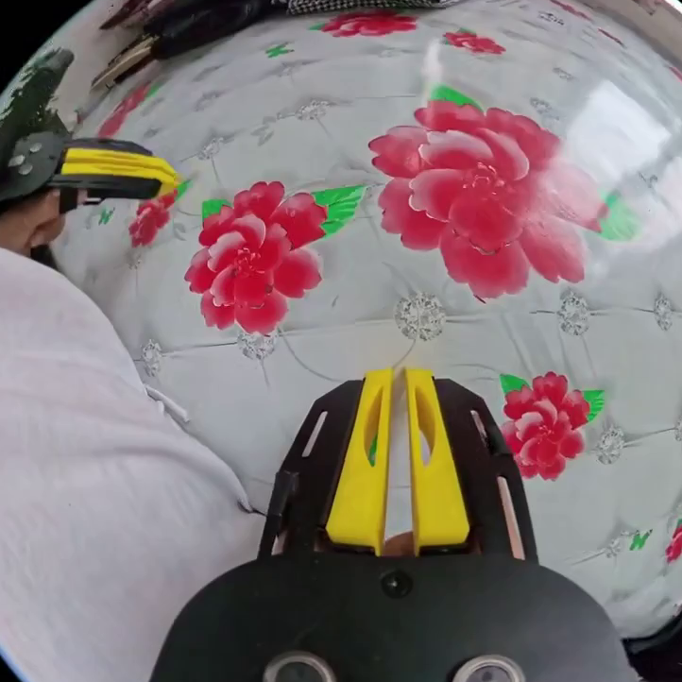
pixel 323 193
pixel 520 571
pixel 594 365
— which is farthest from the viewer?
pixel 323 193

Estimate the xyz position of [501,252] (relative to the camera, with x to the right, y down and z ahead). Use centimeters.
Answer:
(10.9, -6.6, 16.0)

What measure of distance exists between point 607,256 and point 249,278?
28.8 cm

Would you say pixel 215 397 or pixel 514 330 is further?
pixel 215 397

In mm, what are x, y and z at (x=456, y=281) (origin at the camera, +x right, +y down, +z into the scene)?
(77, -42, 166)

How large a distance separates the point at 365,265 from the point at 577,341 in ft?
0.538

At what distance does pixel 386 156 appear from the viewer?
0.611 feet

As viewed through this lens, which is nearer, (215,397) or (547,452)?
(547,452)

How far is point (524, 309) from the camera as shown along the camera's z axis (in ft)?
0.500

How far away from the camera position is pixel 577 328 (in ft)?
0.461

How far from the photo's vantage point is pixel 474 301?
16.2cm

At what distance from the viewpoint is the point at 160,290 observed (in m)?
0.228

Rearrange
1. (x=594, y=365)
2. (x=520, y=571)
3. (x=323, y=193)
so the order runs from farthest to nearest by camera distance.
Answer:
(x=323, y=193) → (x=594, y=365) → (x=520, y=571)

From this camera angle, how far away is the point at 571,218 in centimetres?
14.7

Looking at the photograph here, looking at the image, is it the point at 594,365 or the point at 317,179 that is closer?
the point at 594,365

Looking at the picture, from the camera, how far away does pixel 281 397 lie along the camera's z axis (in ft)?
0.614

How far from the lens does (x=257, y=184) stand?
21.2 centimetres

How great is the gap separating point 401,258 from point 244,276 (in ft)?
0.399

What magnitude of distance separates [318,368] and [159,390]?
0.529ft

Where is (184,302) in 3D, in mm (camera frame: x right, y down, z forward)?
(-139, -37, 218)

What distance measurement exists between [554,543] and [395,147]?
13.88 inches

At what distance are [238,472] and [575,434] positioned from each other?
0.870ft

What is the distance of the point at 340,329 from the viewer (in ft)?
0.598
